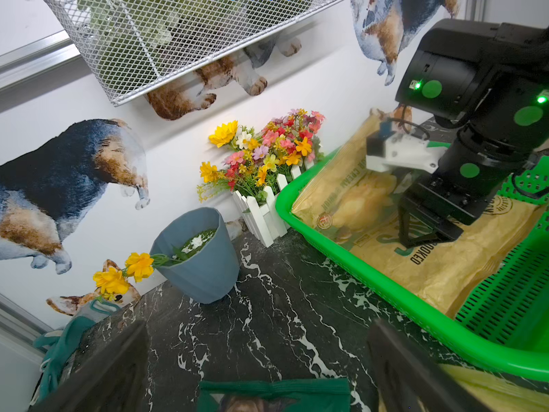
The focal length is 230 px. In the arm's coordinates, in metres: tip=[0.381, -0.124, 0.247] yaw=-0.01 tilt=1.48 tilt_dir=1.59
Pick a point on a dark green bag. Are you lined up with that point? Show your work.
Dark green bag: at (274, 392)
Spot straight below the gripper: below the picture
Error right in the picture: about -0.062 m
Error up in the picture: about 0.063 m
Picture right, in the arm's axes = (cos(yaw), sin(yaw)) = (cos(-0.01), sin(-0.01)) = (1.000, -0.010)
Picture up, in the arm's axes = (-sin(yaw), cos(yaw)) = (0.010, 1.000)
Move = error right * picture right + error up * picture up = -0.062 * (1.000, -0.010) + 0.063 * (0.010, 1.000) = (-0.061, 0.064) m
New position = tip + move = (0.381, -0.124) + (-0.061, 0.064) = (0.320, -0.060) m
Length of the move = sqrt((-0.061)^2 + 0.064^2) = 0.088 m
Lined up (within 0.02 m)? 0.088 >= 0.02, so no
